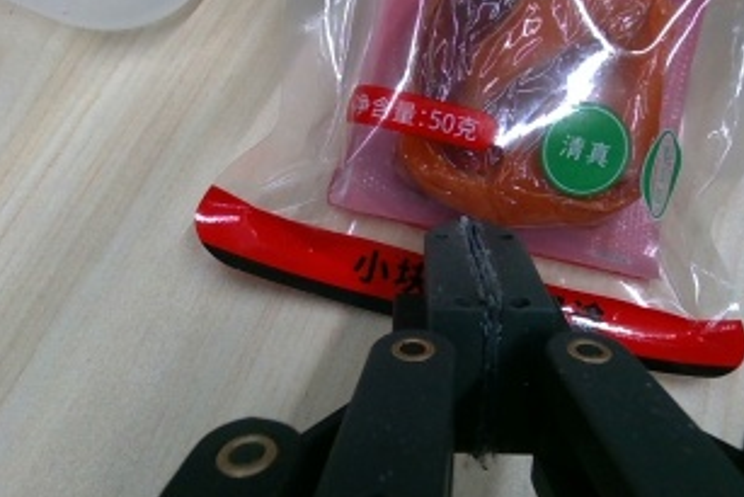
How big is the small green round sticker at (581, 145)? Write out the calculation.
Actual size ≈ 1.7 cm
Endpoints: (563, 120), (610, 185)
Apparent size = √((610 − 563)² + (185 − 120)²) = 80 px
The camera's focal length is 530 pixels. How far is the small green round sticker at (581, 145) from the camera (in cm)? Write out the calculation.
Depth = focal length × actual size / apparent size = 530 × 1.7 / 80 = 11.3 cm
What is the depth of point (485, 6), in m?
0.098
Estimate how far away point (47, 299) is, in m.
0.105
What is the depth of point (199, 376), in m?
0.103
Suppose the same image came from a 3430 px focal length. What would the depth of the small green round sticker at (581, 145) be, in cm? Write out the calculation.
Depth = focal length × actual size / apparent size = 3430 × 1.7 / 80 = 72.9 cm
